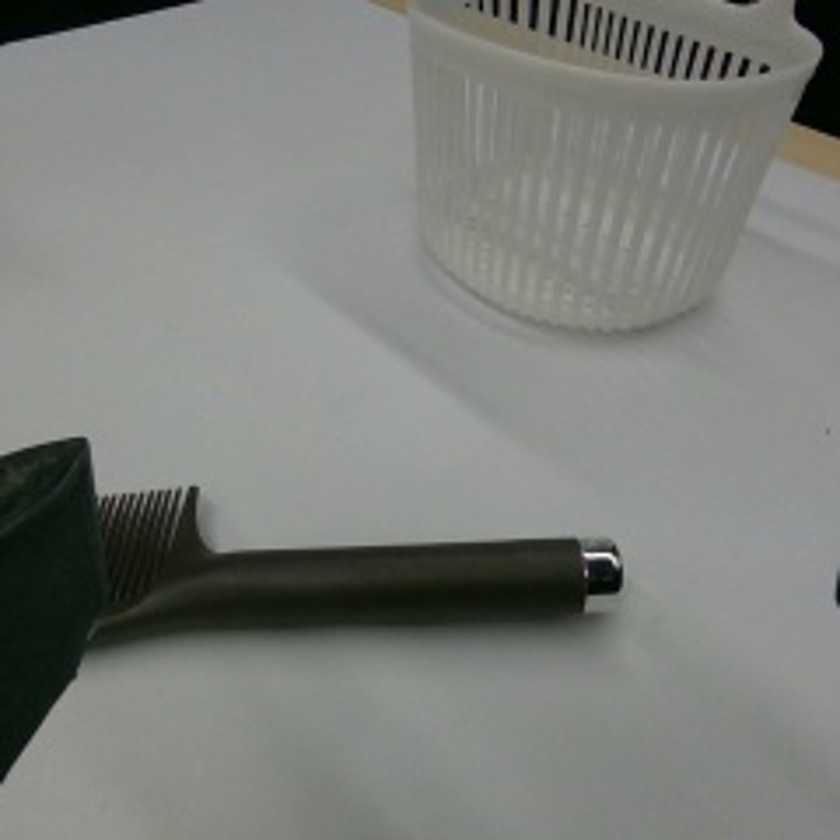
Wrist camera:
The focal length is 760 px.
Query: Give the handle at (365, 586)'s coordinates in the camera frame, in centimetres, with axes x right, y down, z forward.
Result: -0.9, 4.0, 18.4
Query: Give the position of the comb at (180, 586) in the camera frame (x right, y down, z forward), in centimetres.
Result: -5.5, 4.1, 18.8
